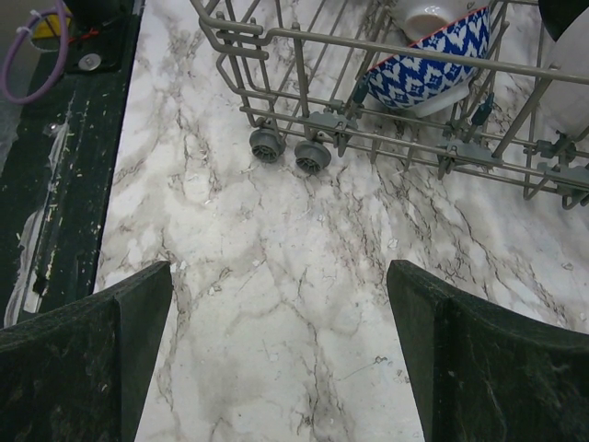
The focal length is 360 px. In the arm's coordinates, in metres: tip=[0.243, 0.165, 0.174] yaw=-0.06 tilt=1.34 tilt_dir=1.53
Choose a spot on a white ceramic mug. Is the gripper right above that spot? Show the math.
White ceramic mug: at (420, 17)
Where the gripper would land: (300, 333)
Gap right in the picture ≈ 0.126 m
Gap up in the picture ≈ 0.276 m
Picture right, in the arm's axes = (cos(yaw), sin(yaw)) = (cos(-0.06), sin(-0.06)) = (0.998, -0.060)
Picture up, in the arm's axes = (-sin(yaw), cos(yaw)) = (0.060, 0.998)
Move = gap right · picture right + gap up · picture up = 0.126 · (0.998, -0.060) + 0.276 · (0.060, 0.998) = (0.142, 0.268) m
Target = tip + move = (0.243, 0.165) + (0.142, 0.268) = (0.385, 0.433) m
Distance to move = √(0.142² + 0.268²) = 0.303 m
Lined up (within 0.02 m)? 0.303 ≥ 0.02, so no
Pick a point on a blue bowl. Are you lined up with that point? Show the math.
Blue bowl: at (403, 82)
Where the gripper would land: (300, 333)
Gap right in the picture ≈ 0.092 m
Gap up in the picture ≈ 0.177 m
Picture right, in the arm's axes = (cos(yaw), sin(yaw)) = (cos(-0.06), sin(-0.06)) = (0.998, -0.060)
Picture up, in the arm's axes = (-sin(yaw), cos(yaw)) = (0.060, 0.998)
Move = gap right · picture right + gap up · picture up = 0.092 · (0.998, -0.060) + 0.177 · (0.060, 0.998) = (0.102, 0.171) m
Target = tip + move = (0.243, 0.165) + (0.102, 0.171) = (0.345, 0.336) m
Distance to move = √(0.102² + 0.171²) = 0.199 m
Lined up (within 0.02 m)? 0.199 ≥ 0.02, so no
